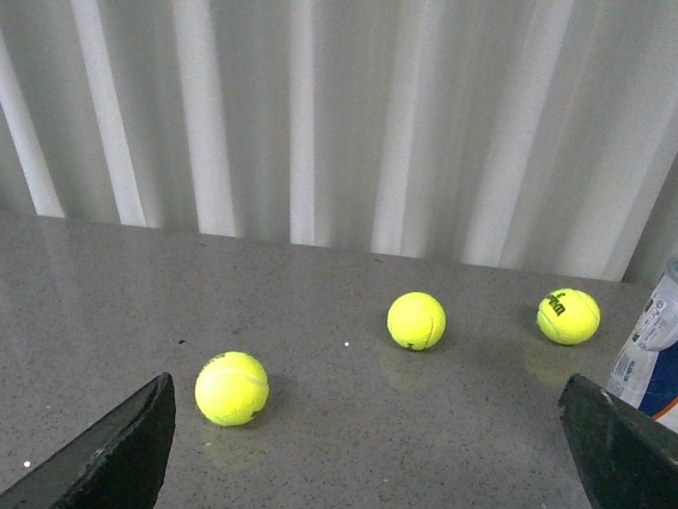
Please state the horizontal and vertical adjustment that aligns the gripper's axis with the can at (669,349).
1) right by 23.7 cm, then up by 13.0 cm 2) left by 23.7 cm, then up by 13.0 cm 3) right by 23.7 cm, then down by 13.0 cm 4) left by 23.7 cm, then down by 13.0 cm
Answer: 3) right by 23.7 cm, then down by 13.0 cm
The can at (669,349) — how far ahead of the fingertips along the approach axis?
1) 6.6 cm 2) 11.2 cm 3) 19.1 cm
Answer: 3) 19.1 cm
